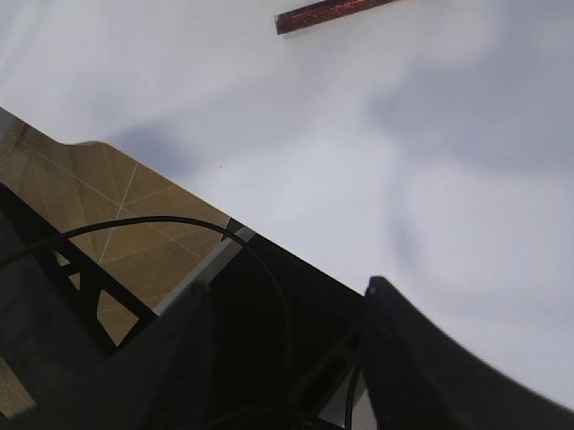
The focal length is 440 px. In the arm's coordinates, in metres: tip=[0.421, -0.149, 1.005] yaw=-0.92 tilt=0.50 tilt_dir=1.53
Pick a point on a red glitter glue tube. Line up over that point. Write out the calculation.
Red glitter glue tube: pixel (285, 24)
Going straight down, the gripper lands at: (393, 200)
Error right in the picture ≈ -0.085 m
Error up in the picture ≈ 0.131 m
Picture right, in the arm's axes = (cos(yaw), sin(yaw)) = (cos(-0.92), sin(-0.92)) = (0.606, -0.796)
Picture up, in the arm's axes = (-sin(yaw), cos(yaw)) = (0.796, 0.606)
Move = error right * picture right + error up * picture up = -0.085 * (0.606, -0.796) + 0.131 * (0.796, 0.606) = (0.053, 0.147) m
New position = tip + move = (0.421, -0.149) + (0.053, 0.147) = (0.474, -0.002) m
Length of the move = sqrt(0.053^2 + 0.147^2) = 0.156 m
Lined up to begin with (within 0.02 m)? 0.156 >= 0.02, so no
